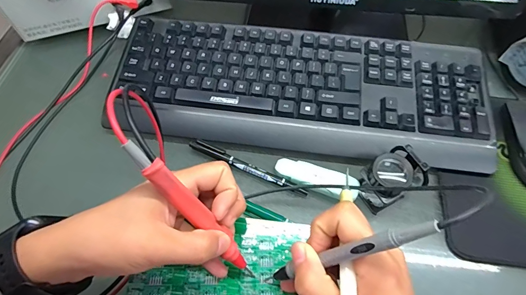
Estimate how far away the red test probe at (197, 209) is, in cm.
23.2
